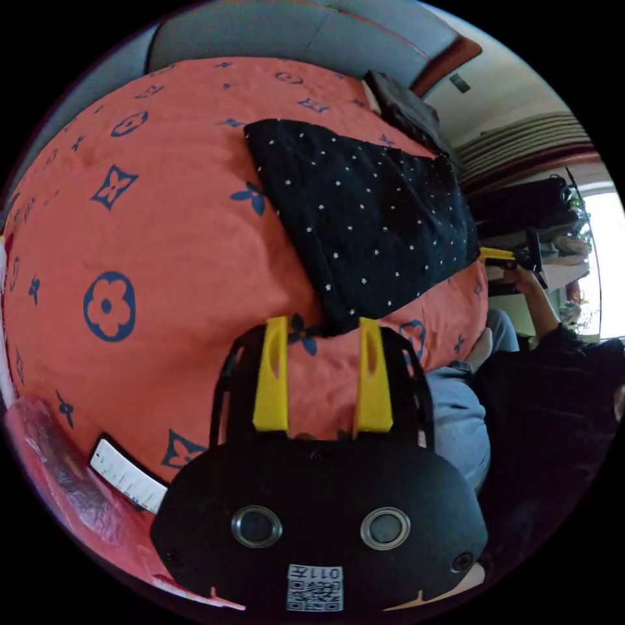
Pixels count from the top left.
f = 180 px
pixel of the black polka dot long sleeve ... <370, 221>
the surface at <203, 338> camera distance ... 5.4 inches
